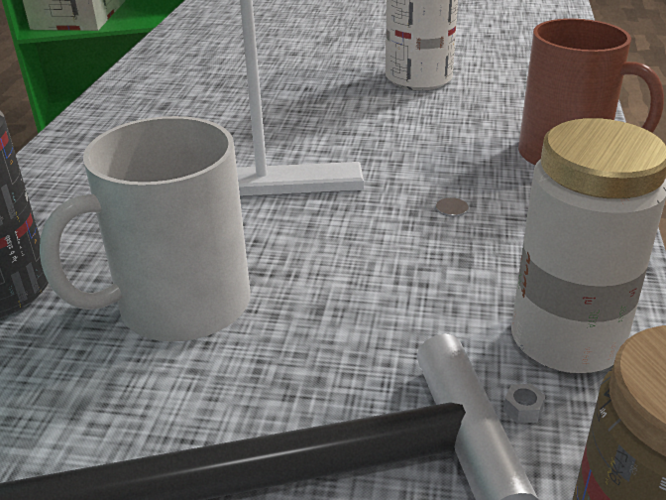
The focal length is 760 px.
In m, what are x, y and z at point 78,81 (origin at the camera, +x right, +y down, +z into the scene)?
(-0.602, -0.399, 1.845)

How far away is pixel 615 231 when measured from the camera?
1.216ft

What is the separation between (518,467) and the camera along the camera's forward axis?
13.87 inches

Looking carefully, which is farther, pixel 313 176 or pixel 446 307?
pixel 313 176

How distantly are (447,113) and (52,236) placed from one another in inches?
16.47

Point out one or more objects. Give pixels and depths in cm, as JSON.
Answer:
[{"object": "jar", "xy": [588, 241], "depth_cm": 37.7}, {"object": "nut", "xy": [523, 396], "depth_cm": 41.6}, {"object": "mug", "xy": [579, 78], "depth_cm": 57.8}, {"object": "coin", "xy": [452, 206], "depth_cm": 58.2}]

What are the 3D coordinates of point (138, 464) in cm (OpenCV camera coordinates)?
(-9.0, 10.0, 36.0)

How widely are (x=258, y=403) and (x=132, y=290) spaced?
101 millimetres

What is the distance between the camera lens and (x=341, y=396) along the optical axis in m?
0.426

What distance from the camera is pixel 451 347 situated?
1.368 ft

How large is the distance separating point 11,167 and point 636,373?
0.361 metres

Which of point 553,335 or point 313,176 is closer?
point 553,335

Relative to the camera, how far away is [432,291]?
0.501 m

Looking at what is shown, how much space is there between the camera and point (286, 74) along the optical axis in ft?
2.643

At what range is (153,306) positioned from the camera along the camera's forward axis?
0.453 metres

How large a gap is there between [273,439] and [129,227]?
14.3 cm

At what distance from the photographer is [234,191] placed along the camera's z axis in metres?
0.445
